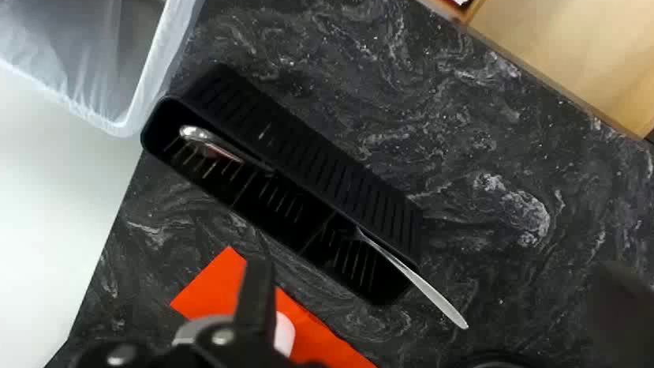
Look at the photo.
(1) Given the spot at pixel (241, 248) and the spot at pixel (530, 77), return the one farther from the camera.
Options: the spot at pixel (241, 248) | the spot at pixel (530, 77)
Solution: the spot at pixel (241, 248)
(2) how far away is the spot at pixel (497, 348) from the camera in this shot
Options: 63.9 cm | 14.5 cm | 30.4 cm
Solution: 63.9 cm
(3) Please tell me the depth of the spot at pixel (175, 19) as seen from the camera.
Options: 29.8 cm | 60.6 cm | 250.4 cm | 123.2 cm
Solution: 60.6 cm
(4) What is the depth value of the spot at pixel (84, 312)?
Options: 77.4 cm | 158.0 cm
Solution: 77.4 cm
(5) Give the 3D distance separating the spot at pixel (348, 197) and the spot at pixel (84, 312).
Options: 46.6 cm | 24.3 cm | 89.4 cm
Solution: 46.6 cm
